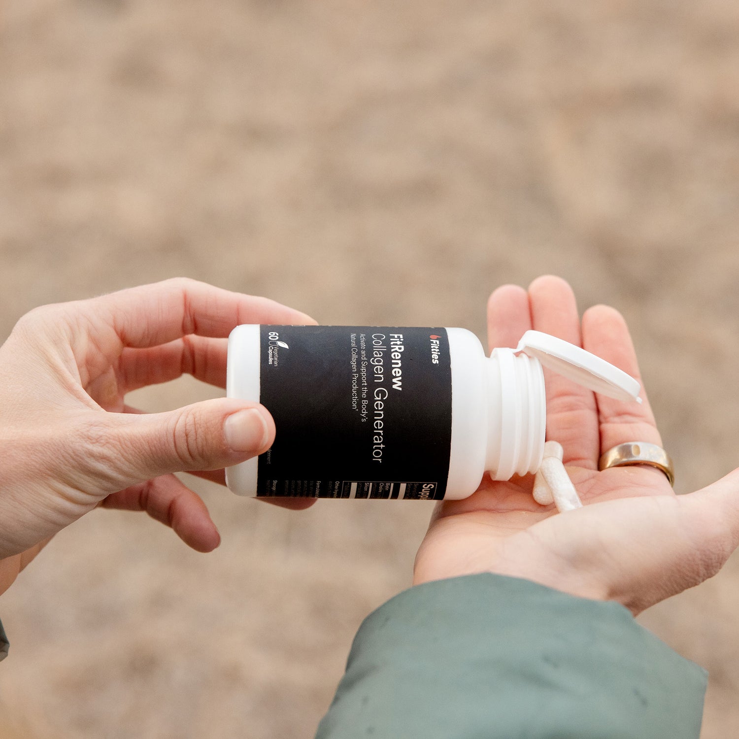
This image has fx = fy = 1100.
Depth reading at the surface at column 423, row 601? Give it in centimeters. Just the number. 29.9
Which one is closer to the lens, the white plastic supplement bottle located at column 397, row 408 or the gold ring, in this image? white plastic supplement bottle
Please tell me the depth of the white bottle cap as seen from the camera. Give it in centimeters. Just the number. 32.5
I'm trying to figure out how much farther back the surface at column 330, row 537 is than the surface at column 314, row 369. Any idea? Give it in centimeters. Just the number. 14.3
Please report the distance between the lens and the white capsule located at column 539, row 480. Give it in centimeters. Just the number. 34.0
For this image, determine the depth of the surface at column 587, row 447. Give it in centimeters. Just the number. 36.9
Measure the white bottle cap located at column 579, row 365 to the surface at column 330, row 537, straight line. Give it in centimeters. Just the number. 16.5
